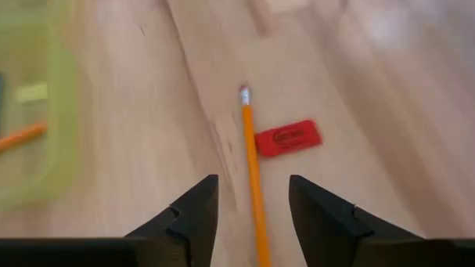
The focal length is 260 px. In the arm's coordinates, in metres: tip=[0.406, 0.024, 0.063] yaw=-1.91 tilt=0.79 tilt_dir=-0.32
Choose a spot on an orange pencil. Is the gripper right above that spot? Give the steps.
Orange pencil: pixel (258, 204)
Spot straight below the gripper: (251, 211)
Gap right in the picture ≈ 0.005 m
Gap up in the picture ≈ 0.004 m
Picture right, in the arm's axes = (cos(yaw), sin(yaw)) = (cos(-1.91), sin(-1.91)) = (-0.333, -0.943)
Picture up, in the arm's axes = (-sin(yaw), cos(yaw)) = (0.943, -0.333)
Move = gap right · picture right + gap up · picture up = 0.005 · (-0.333, -0.943) + 0.004 · (0.943, -0.333) = (0.002, -0.006) m
New position = tip + move = (0.406, 0.024) + (0.002, -0.006) = (0.408, 0.018) m
Distance to move = √(0.002² + (-0.006)²) = 0.006 m
Lined up (within 0.02 m)? 0.006 < 0.02, so yes
